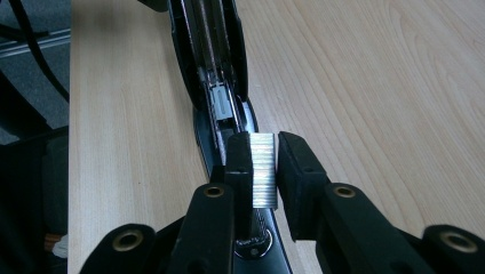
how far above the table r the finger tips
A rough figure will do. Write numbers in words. ninety-four millimetres
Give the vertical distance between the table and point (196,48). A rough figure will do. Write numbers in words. sixty-three millimetres
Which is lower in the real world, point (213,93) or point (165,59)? point (165,59)
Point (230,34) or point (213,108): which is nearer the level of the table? point (213,108)
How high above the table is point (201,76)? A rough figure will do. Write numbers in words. forty-four millimetres
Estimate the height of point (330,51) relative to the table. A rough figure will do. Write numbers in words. zero millimetres
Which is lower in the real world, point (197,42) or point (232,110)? point (232,110)
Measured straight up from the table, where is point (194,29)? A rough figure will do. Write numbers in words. seventy-six millimetres
